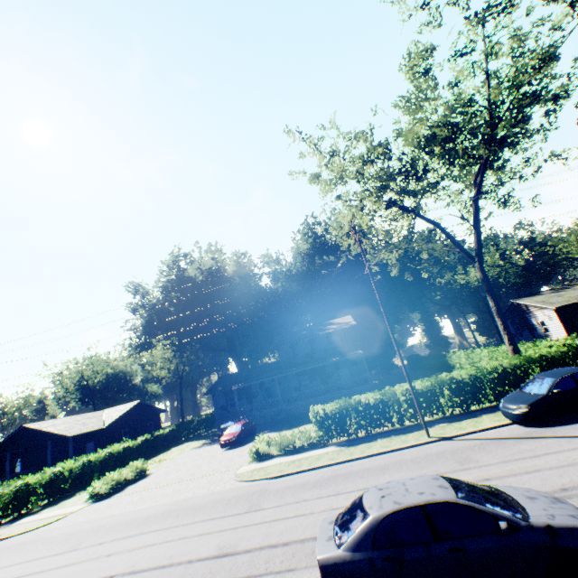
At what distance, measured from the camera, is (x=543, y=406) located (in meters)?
11.8

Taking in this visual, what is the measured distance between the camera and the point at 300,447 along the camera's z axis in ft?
57.3

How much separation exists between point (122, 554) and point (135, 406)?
3363cm

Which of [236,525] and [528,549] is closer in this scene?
[528,549]

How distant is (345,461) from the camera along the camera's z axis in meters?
13.6

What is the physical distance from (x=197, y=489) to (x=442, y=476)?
1402 centimetres

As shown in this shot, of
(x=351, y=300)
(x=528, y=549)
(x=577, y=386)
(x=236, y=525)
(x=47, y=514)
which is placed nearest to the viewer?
(x=528, y=549)

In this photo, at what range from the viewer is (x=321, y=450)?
1644 cm

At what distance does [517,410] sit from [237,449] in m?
19.8

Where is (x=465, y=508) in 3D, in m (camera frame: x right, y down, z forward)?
(3.07, 3.81, 5.02)

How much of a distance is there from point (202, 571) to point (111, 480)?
673 inches

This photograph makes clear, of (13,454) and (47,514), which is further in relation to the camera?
(13,454)

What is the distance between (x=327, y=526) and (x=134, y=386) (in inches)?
2819

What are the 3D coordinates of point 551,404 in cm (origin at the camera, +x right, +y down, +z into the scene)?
(1070, 470, 1179)

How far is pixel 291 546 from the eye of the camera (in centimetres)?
789

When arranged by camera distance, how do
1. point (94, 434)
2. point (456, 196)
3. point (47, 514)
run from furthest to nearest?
1. point (94, 434)
2. point (456, 196)
3. point (47, 514)

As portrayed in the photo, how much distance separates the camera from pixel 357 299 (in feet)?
184

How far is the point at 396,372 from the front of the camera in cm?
6406

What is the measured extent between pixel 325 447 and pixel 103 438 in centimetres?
3073

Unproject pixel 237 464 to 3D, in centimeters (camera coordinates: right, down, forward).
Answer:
(-329, 1131, 1861)

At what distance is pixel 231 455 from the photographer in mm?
21938

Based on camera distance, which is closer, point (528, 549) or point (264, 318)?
point (528, 549)

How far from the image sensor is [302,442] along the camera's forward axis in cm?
1739
